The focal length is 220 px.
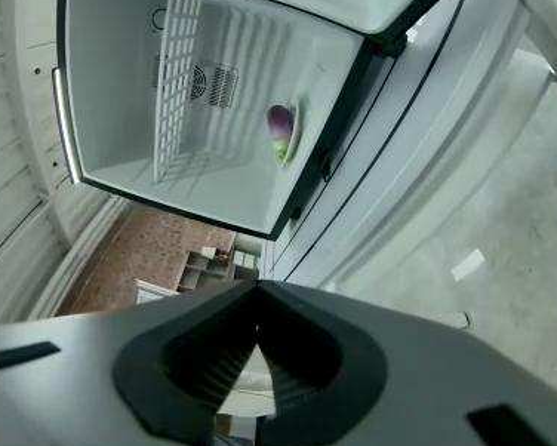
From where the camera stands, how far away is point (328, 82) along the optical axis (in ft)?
0.87

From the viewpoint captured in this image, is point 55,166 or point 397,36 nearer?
point 397,36

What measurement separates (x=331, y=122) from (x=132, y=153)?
0.44 m

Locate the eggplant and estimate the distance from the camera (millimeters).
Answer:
[280, 122], 370 millimeters

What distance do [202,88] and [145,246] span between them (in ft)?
10.06

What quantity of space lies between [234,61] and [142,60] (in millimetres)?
205

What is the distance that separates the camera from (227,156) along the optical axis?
53.9cm

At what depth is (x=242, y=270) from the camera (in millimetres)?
2844

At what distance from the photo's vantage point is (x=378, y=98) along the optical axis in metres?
0.24

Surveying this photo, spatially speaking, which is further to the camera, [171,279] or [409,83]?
[171,279]

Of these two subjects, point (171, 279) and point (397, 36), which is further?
point (171, 279)

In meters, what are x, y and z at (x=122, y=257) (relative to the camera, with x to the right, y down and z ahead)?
(-2.084, 0.539, 2.658)

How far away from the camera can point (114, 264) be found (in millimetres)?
2559

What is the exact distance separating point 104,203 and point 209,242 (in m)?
1.68

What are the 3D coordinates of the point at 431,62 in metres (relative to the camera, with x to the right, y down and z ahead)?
(0.155, -0.147, 0.160)

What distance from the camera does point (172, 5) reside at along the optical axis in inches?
7.36

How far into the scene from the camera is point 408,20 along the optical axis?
12.4 cm

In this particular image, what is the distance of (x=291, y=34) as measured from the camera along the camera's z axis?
333mm
